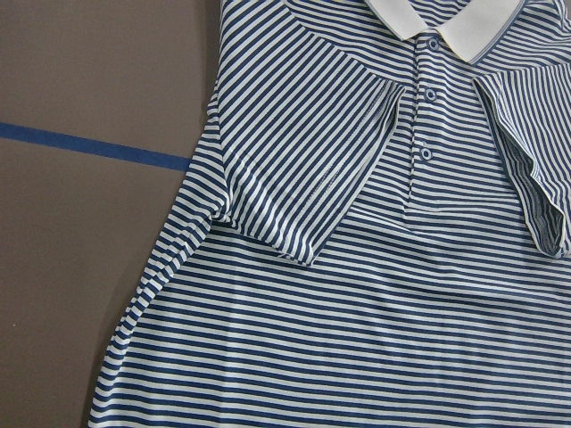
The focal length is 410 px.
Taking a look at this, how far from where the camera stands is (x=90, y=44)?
289 millimetres

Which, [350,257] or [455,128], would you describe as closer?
[350,257]

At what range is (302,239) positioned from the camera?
0.968 feet

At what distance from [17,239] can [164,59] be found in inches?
6.16

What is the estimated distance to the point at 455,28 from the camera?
36.2 cm

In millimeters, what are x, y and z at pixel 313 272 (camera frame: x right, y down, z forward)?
(20, 40, 296)

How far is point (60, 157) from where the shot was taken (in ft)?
0.888

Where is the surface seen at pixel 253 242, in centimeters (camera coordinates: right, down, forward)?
(-2.2, 1.8, 29.0)

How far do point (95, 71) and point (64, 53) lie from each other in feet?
0.077

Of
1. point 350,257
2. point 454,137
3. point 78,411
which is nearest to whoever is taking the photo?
point 78,411

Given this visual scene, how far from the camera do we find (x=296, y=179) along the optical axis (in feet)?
0.994

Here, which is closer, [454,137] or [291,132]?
[291,132]

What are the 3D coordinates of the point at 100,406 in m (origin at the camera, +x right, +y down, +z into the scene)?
(-0.111, 0.114, 0.248)

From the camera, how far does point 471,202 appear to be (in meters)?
0.335

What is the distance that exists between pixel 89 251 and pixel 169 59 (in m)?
0.147

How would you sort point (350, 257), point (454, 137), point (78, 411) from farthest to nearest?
point (454, 137) > point (350, 257) > point (78, 411)

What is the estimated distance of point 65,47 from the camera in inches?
11.18

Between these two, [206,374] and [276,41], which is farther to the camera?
[276,41]

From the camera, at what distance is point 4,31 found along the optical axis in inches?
10.89

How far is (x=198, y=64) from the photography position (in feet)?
1.004

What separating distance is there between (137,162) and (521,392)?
33.4 centimetres

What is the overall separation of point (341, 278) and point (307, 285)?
0.026m

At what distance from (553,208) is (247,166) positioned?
25.0 centimetres
